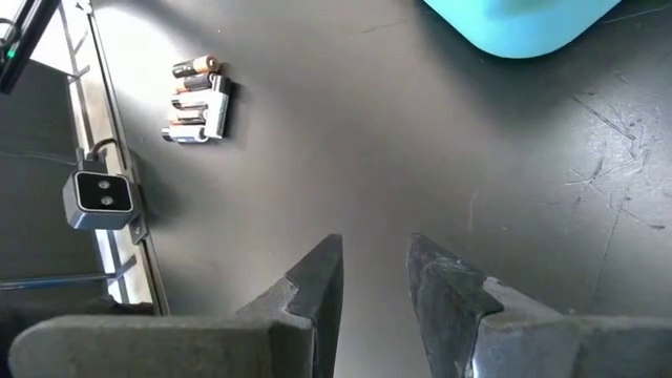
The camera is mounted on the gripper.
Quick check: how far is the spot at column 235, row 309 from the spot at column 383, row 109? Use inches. 6.8
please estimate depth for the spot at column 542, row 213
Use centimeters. 15.4
